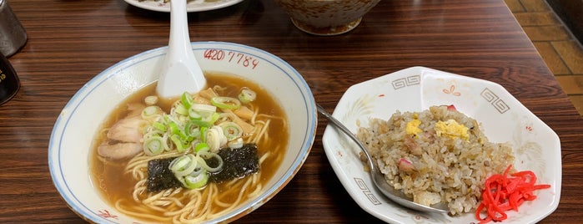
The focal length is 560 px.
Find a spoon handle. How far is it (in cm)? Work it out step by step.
Location: (349, 134)
Opposite edges: (317, 104), (375, 170)
Size in the image = √((375 - 317)² + (170 - 104)²) = 88 px
Actual size ≈ 7.2 cm
Depth = focal length · actual size / size in the image = 560 · 7.2 / 88 = 45.8 cm
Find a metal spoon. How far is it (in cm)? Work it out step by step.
Location: (379, 175)
Opposite edges: (316, 107), (446, 211)
Size in the image = √((446 - 316)² + (211 - 107)²) = 166 px
Actual size ≈ 12.6 cm
Depth = focal length · actual size / size in the image = 560 · 12.6 / 166 = 42.5 cm
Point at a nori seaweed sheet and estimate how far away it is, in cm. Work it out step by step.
Location: (228, 171)
Opposite edges: (148, 178), (258, 158)
Size in the image = √((258 - 148)² + (178 - 158)²) = 112 px
Actual size ≈ 8.7 cm
Depth = focal length · actual size / size in the image = 560 · 8.7 / 112 = 43.5 cm
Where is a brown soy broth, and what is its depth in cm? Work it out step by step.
Location: (125, 182)
Opposite edges: (92, 167), (285, 115)
Size in the image = √((285 - 92)² + (167 - 115)²) = 200 px
Actual size ≈ 15.7 cm
Depth = focal length · actual size / size in the image = 560 · 15.7 / 200 = 44.0 cm
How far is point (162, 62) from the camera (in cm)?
50.9
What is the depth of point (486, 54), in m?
0.579
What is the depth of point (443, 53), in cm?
58.3
